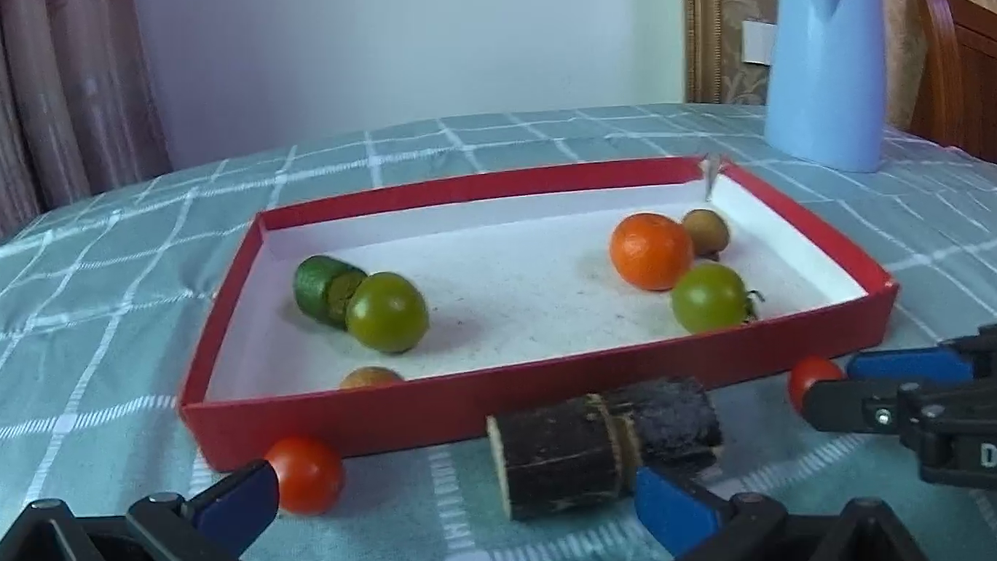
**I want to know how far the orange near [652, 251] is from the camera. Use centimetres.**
25.8

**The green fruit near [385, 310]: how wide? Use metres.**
0.035

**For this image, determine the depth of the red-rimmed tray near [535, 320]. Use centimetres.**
25.5

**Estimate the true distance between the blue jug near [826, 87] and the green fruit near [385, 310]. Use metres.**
0.528

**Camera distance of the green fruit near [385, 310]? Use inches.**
9.0

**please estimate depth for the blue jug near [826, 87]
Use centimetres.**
43.2

